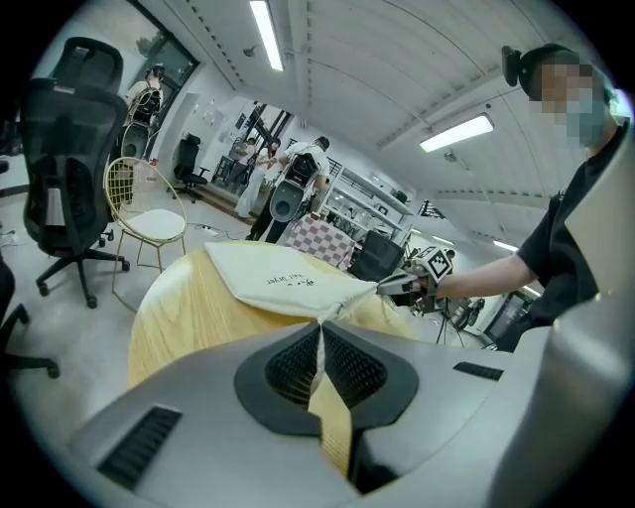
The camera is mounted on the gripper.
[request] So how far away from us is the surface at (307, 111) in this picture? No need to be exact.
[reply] roughly 304cm
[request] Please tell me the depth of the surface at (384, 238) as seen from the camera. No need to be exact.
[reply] roughly 171cm
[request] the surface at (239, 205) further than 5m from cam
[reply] no
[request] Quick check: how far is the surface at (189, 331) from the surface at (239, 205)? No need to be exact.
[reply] roughly 321cm
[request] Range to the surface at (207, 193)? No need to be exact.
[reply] roughly 299cm
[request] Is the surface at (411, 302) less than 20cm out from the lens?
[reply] no
